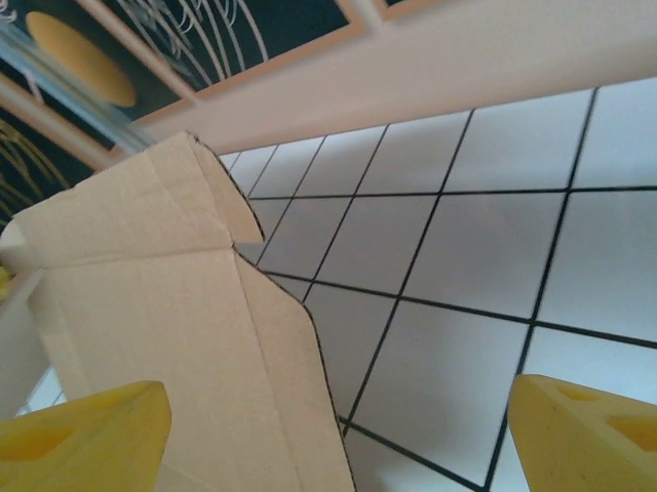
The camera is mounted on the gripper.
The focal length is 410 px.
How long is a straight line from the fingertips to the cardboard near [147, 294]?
16.8 centimetres.
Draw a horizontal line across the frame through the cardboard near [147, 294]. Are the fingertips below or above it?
Below.
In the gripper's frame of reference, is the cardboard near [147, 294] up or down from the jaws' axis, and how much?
Down 5.0 centimetres.
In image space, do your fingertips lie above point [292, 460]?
Yes.
